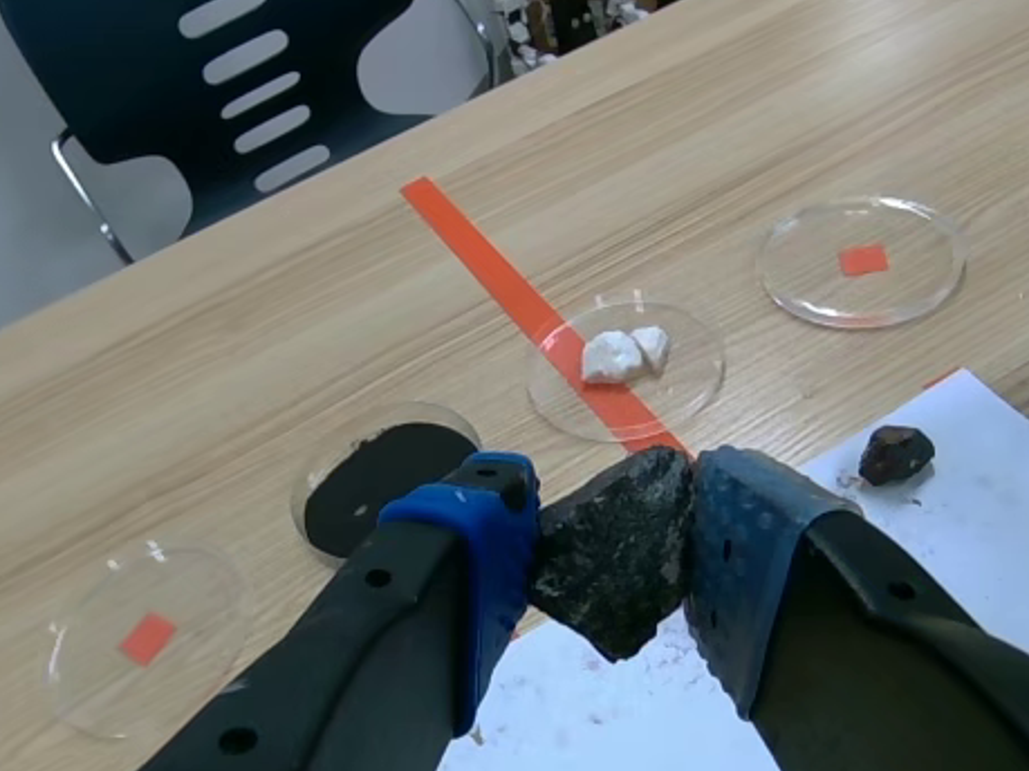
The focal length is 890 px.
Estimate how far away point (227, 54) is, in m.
1.006
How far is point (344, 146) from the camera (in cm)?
115.6
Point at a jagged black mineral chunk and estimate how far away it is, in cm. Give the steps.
Pixel: (606, 581)
Edges: (537, 548), (689, 559)
Apparent size = sqrt((689 - 537)^2 + (559 - 548)^2) = 152 px
Actual size: about 2.3 cm
Distance = focal length * actual size / apparent size = 890 * 2.3 / 152 = 13.5 cm
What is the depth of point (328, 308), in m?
0.481
